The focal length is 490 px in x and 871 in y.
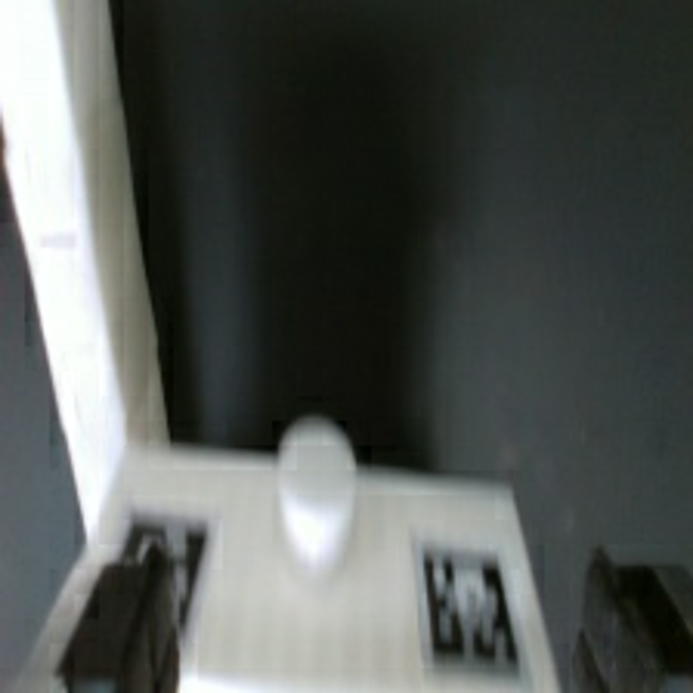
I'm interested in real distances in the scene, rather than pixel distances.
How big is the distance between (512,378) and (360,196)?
0.073 metres

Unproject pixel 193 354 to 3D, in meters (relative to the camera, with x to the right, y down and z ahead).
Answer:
(-0.061, 0.003, 0.189)

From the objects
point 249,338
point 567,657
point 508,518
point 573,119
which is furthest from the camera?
point 567,657

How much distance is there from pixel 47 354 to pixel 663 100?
0.227 m

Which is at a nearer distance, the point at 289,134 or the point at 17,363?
the point at 289,134

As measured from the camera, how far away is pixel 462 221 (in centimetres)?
17.5

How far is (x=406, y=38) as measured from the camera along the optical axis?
159mm

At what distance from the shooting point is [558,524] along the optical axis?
20.9cm

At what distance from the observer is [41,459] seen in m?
0.202

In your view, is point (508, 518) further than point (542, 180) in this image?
No

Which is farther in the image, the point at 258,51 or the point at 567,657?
the point at 567,657

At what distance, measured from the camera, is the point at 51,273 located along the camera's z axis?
5.89 inches

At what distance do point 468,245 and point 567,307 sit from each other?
0.041 m

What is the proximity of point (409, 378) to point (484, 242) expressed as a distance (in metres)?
0.041

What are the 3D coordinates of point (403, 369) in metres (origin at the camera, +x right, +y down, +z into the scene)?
(0.020, 0.006, 0.190)

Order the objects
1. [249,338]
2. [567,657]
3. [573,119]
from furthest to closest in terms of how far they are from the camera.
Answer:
[567,657] → [249,338] → [573,119]

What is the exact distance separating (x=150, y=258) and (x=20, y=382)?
6.3 centimetres

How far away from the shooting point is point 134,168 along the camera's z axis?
17.1 centimetres

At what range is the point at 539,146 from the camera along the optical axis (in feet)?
0.550

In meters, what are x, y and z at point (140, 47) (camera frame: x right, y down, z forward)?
(-0.069, -0.054, 0.161)

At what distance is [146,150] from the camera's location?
169 millimetres

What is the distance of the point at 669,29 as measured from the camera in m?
0.157

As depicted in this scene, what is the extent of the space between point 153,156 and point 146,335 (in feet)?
0.121
